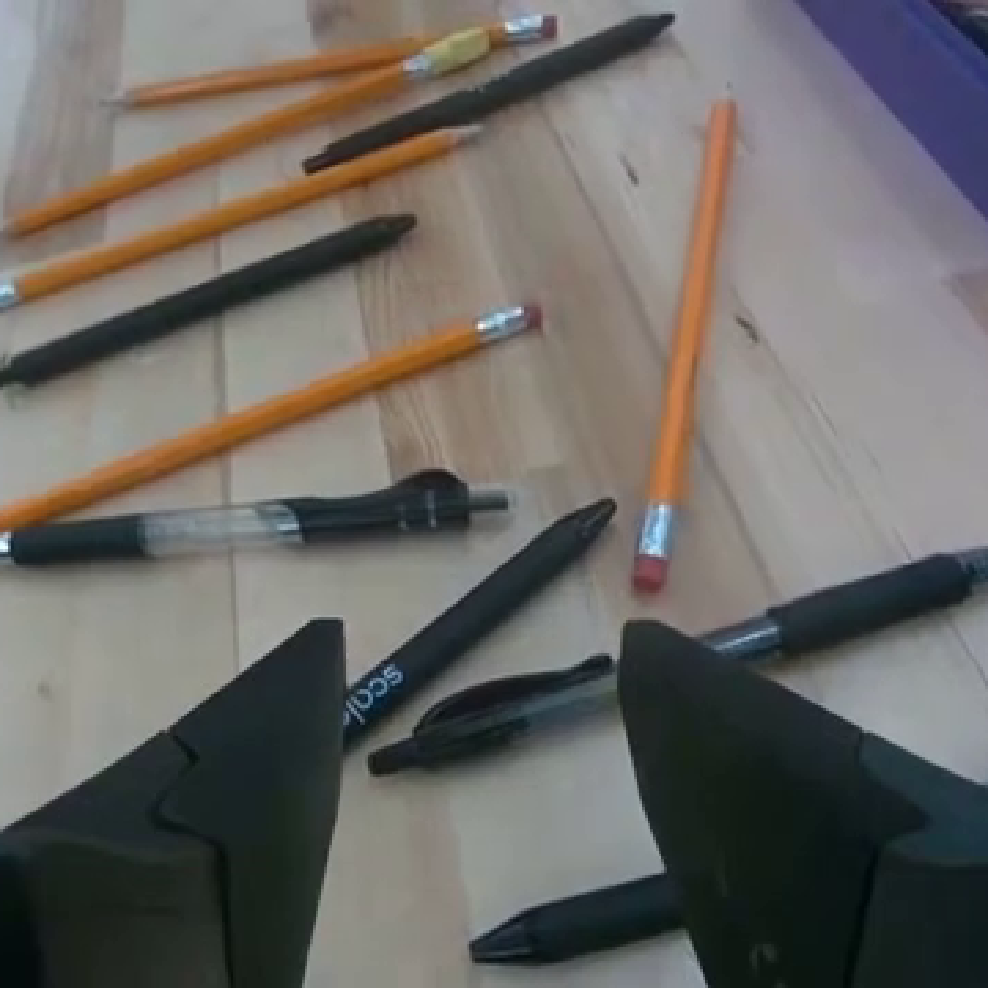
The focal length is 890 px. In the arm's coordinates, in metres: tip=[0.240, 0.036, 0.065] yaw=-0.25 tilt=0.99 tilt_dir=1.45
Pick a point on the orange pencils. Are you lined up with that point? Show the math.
Orange pencils: pixel (240, 426)
Where the gripper would land, going straight down: (536, 831)
Gap right in the image ~ -0.073 m
Gap up in the image ~ 0.111 m
Image right, in the arm's axes = (cos(yaw), sin(yaw)) = (cos(-0.25), sin(-0.25)) = (0.969, -0.247)
Image up, in the arm's axes = (-sin(yaw), cos(yaw)) = (0.247, 0.969)
Move = gap right * image right + gap up * image up = -0.073 * (0.969, -0.247) + 0.111 * (0.247, 0.969) = (-0.043, 0.126) m
Target = tip + move = (0.240, 0.036) + (-0.043, 0.126) = (0.197, 0.162) m
Distance to move = sqrt((-0.043)**2 + 0.126**2) = 0.133 m
Lined up (within 0.02 m)? 0.133 >= 0.02, so no
